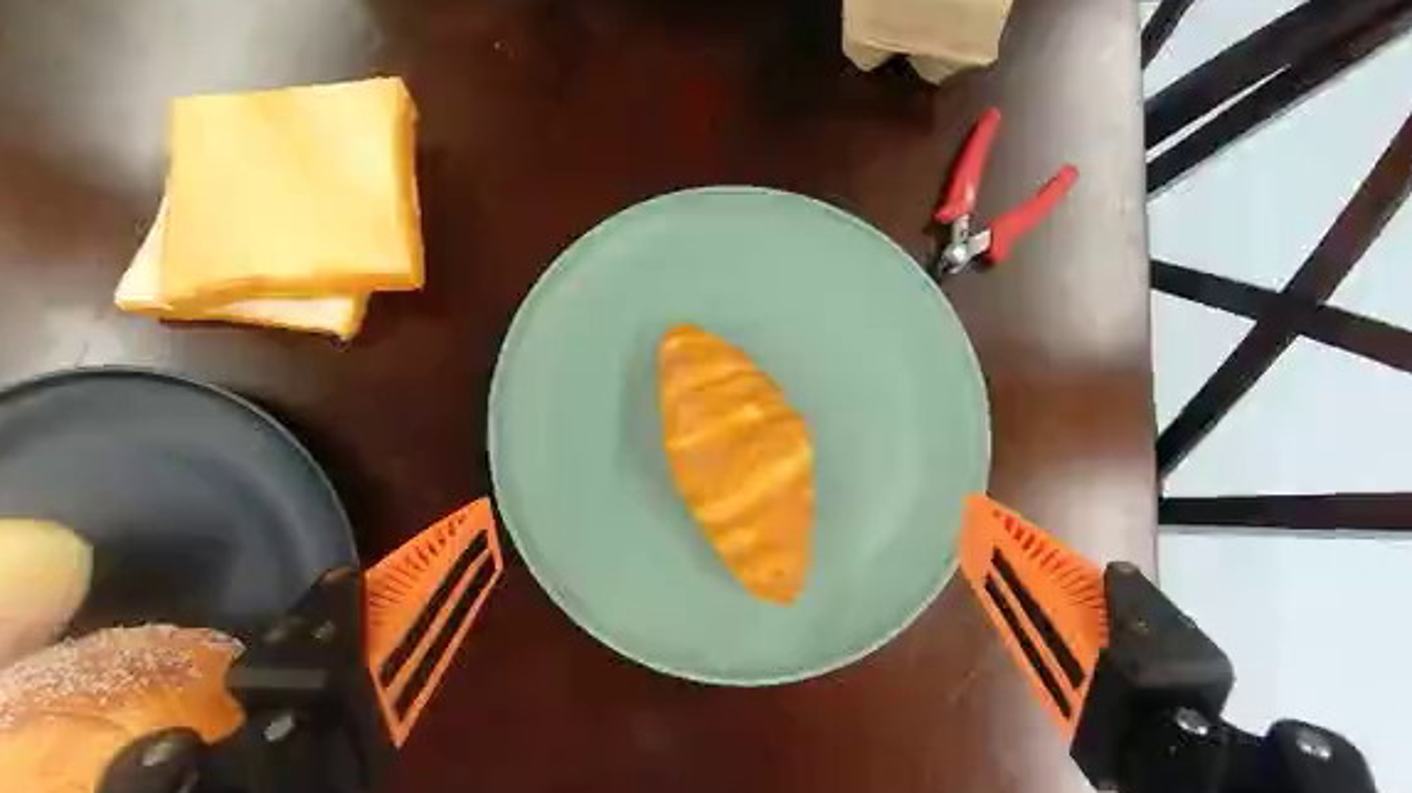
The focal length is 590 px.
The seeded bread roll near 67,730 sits 20.4 cm from the camera.
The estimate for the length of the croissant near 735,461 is 12.2 cm.
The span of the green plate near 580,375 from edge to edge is 25.9 cm.
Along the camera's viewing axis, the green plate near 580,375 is 30.9 cm out.
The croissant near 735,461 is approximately 6.7 cm in width.
